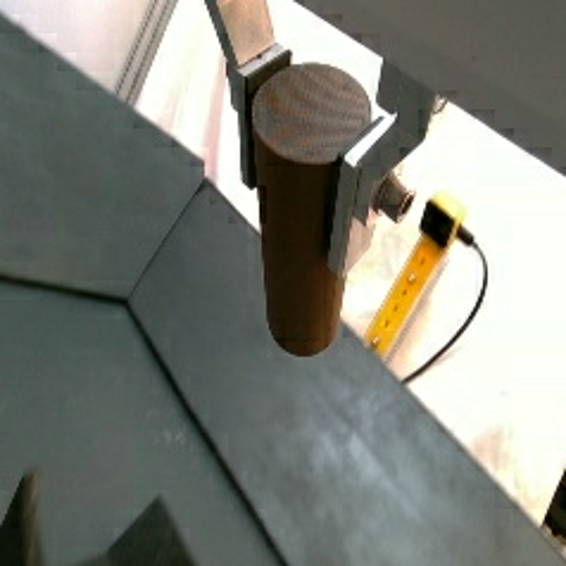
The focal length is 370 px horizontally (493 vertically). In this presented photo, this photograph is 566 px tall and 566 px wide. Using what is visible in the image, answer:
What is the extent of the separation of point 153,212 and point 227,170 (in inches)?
8.63

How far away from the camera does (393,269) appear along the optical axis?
22.04 inches

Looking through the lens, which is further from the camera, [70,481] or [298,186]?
[70,481]

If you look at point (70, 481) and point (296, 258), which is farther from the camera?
point (70, 481)

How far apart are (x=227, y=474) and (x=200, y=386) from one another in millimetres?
81

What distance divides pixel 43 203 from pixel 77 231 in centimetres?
4.2

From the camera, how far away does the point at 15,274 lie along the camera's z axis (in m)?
0.373

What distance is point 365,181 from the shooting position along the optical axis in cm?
10.8

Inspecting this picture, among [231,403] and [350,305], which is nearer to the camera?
[231,403]

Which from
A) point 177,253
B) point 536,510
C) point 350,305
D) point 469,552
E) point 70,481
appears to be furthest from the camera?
point 350,305

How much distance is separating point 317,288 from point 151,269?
419 mm

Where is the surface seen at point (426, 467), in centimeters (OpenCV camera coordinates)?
(14.9, 14.3, 38.5)

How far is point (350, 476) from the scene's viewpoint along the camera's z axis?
1.233 ft

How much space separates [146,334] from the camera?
463mm

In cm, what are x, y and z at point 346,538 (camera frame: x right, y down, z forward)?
(5.9, 17.9, 34.5)

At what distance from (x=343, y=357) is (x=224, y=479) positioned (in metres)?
0.173

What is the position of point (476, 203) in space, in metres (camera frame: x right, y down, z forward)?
(0.265, -0.082, 0.510)

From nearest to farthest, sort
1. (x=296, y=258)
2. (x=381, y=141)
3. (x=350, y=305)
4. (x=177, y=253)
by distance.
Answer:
(x=381, y=141)
(x=296, y=258)
(x=177, y=253)
(x=350, y=305)

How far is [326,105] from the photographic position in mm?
123

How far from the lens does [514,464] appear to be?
15.35 inches

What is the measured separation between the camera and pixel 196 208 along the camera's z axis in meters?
0.592

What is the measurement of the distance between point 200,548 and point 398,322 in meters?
0.329

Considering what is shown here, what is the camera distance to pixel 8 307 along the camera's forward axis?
0.348 meters
